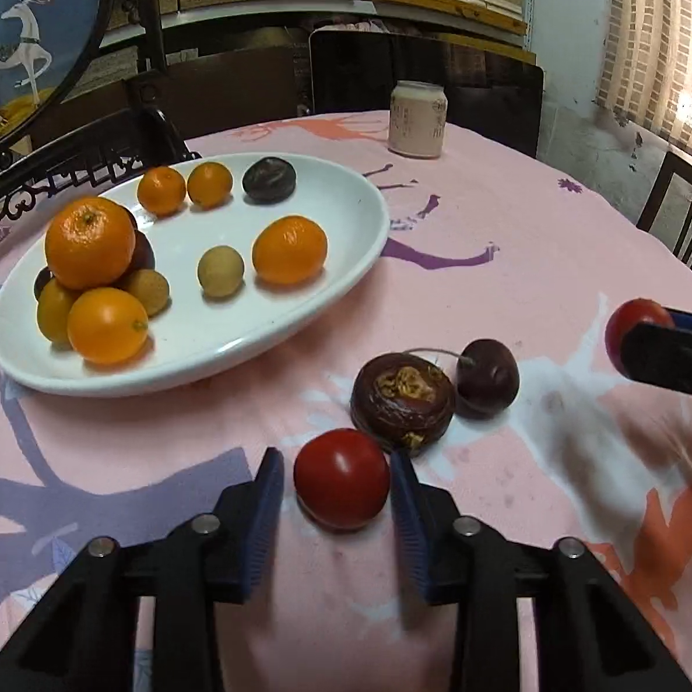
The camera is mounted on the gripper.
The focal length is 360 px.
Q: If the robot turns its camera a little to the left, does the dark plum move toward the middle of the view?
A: No
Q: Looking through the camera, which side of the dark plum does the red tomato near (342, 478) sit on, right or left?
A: Left
